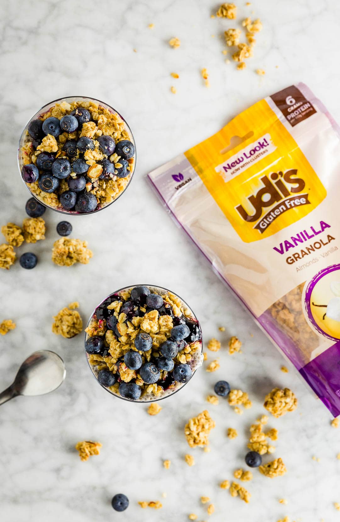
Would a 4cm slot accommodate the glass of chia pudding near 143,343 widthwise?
no
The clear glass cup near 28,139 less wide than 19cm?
yes
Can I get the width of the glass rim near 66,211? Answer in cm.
roughly 8.1cm
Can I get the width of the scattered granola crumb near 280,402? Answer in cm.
roughly 2.5cm
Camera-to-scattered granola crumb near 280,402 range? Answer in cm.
roughly 47.1cm
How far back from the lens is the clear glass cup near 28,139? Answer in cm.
roughly 42.3cm
